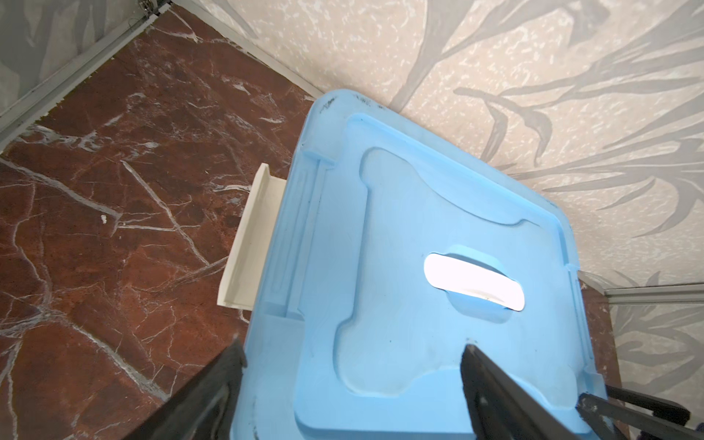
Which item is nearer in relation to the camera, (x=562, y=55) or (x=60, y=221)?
(x=60, y=221)

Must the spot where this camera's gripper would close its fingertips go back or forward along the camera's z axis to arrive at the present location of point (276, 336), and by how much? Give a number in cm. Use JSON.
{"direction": "forward", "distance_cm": 3.2}

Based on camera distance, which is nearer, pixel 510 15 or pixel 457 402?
pixel 457 402

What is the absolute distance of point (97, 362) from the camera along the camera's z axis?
22.0 centimetres

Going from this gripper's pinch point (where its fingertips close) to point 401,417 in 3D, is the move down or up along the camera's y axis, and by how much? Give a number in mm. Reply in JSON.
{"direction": "down", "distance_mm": 58}

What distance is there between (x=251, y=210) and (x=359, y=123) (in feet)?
0.340

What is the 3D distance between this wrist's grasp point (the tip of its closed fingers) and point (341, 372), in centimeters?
5.3

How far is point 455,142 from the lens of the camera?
0.459 metres

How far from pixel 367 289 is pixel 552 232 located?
24.4cm

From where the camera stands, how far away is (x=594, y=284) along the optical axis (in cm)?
67.1

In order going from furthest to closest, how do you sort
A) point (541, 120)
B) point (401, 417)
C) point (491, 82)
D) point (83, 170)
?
point (541, 120) > point (491, 82) > point (83, 170) > point (401, 417)

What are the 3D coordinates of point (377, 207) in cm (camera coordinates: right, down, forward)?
(1.9, -0.8, 18.2)

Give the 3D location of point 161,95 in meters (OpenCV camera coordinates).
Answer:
(-0.236, -0.145, 0.308)

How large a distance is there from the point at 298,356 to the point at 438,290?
0.110 m

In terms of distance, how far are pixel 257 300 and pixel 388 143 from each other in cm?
14.7

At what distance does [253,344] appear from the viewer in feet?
0.398

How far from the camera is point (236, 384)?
0.302 ft

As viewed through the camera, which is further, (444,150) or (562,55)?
(562,55)

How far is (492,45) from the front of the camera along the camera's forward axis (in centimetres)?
32.3

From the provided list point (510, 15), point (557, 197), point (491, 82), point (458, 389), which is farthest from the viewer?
point (557, 197)

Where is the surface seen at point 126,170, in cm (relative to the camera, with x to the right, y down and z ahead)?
(-24.6, -5.0, 27.0)

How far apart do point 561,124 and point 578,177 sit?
0.128 m

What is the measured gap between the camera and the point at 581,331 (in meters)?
0.247

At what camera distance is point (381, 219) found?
18.0cm

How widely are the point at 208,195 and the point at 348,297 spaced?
0.775 feet

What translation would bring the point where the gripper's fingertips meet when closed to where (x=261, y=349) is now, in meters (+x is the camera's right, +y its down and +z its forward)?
(-0.043, 0.009, 0.027)

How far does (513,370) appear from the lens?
0.196 meters
